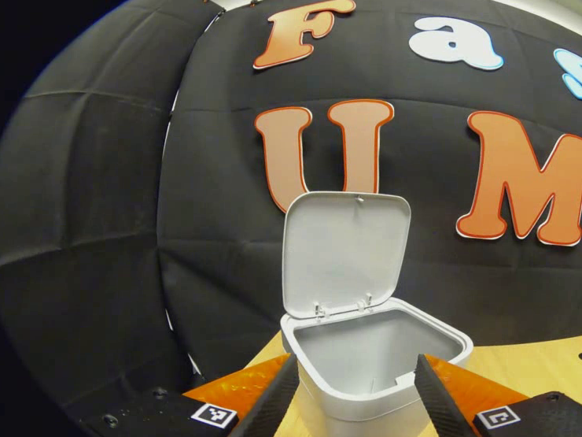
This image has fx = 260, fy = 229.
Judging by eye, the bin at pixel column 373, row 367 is 435 mm from the camera.
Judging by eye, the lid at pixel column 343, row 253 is 365 mm from the camera.
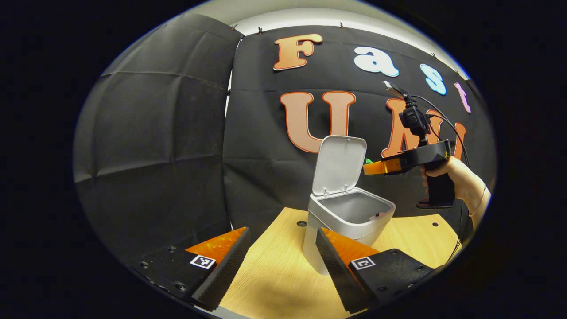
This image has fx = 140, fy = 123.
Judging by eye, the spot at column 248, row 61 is 591 mm from the camera.
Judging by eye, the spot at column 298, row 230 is 642 mm from the camera.
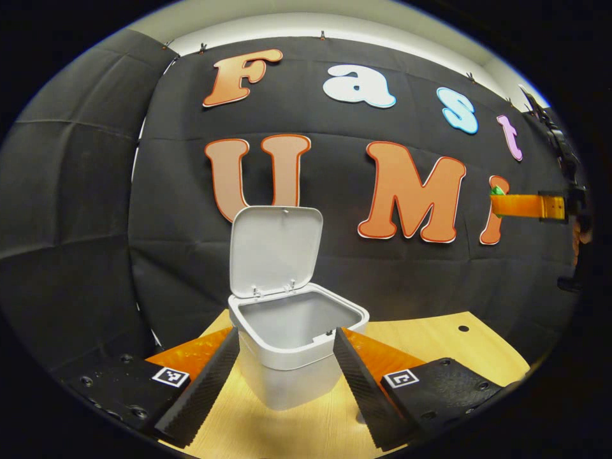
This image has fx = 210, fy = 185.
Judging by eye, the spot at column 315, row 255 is 486 mm from the camera.
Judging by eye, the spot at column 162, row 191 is 554 mm from the camera.
